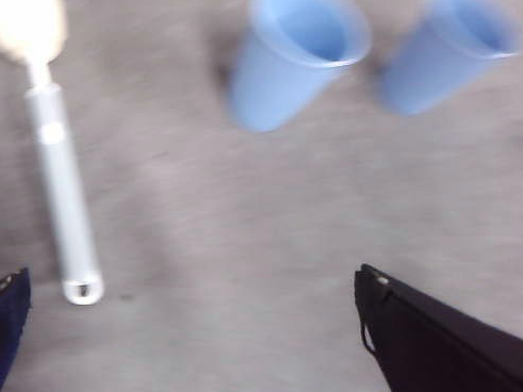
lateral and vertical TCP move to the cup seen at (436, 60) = 8.3 in right, 1.0 in up
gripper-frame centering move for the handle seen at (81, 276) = 3.0 in left, 3.9 in down
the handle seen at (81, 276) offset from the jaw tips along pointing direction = 6.6 in
